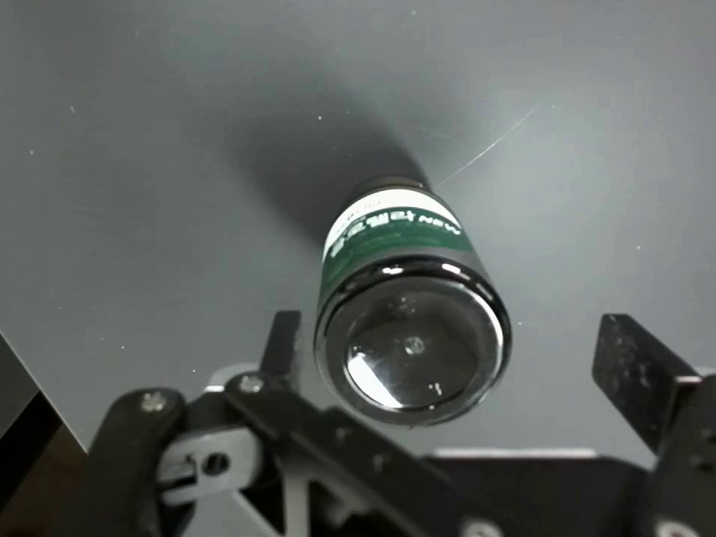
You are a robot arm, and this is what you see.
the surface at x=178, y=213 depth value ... 277 mm
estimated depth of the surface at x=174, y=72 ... 250 mm
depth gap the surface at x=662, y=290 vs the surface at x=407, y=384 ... 121 mm
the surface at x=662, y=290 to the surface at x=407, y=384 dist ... 194 mm
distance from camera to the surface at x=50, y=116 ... 257 mm
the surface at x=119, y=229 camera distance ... 280 mm
